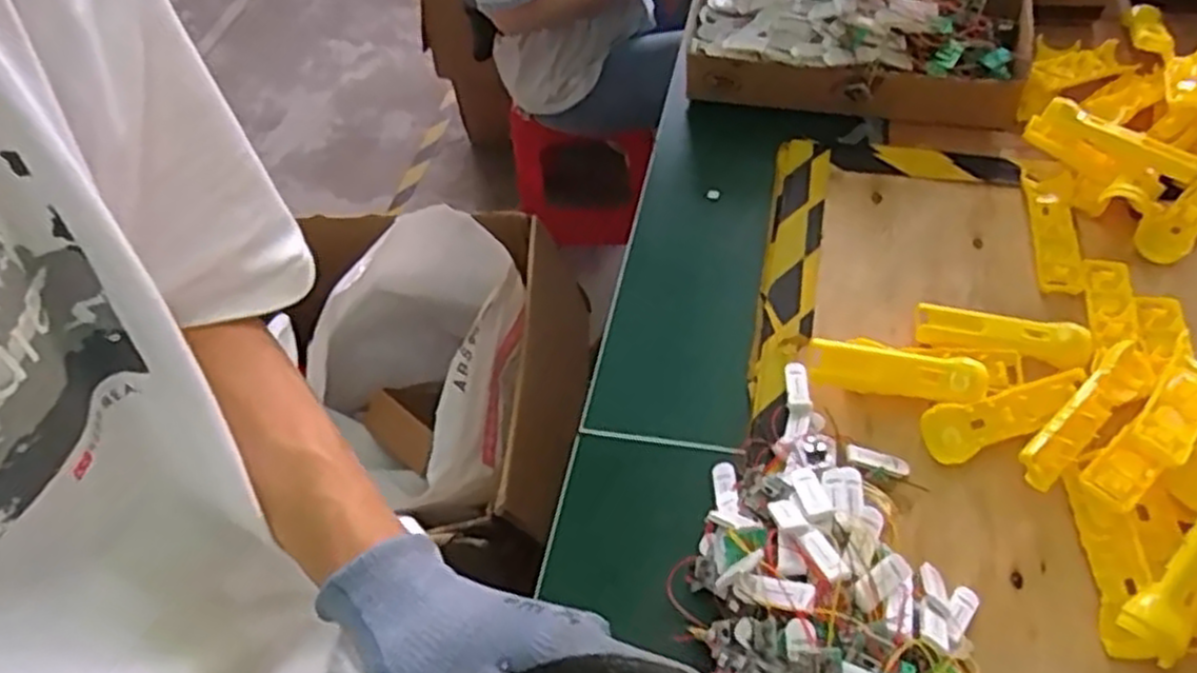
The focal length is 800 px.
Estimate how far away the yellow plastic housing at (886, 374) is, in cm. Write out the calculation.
Edge pixels: (805, 357), (989, 386)
Physical size ≈ 17.2 cm
Apparent size = sqrt((989 - 805)^2 + (386 - 357)^2) = 186 px
Depth = focal length * physical size / apparent size = 800 * 17.2 / 186 = 74.0 cm
